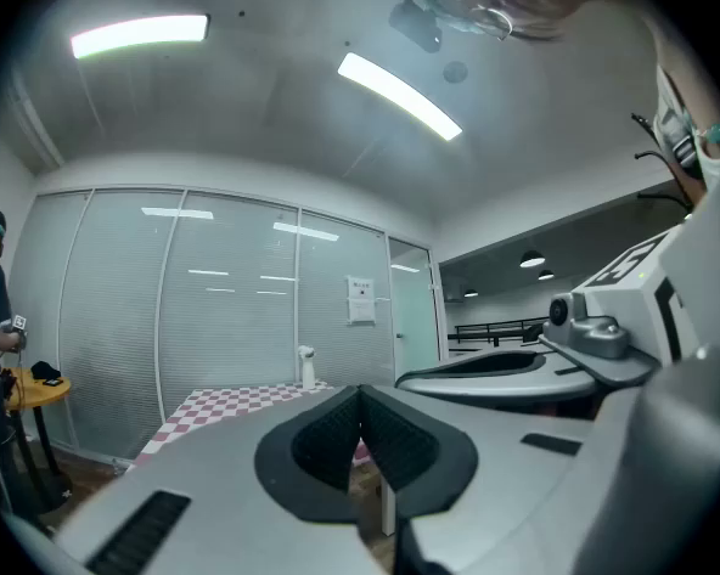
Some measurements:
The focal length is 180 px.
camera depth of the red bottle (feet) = red bottle not visible
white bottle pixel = (308, 367)
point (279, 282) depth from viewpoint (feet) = 4.8
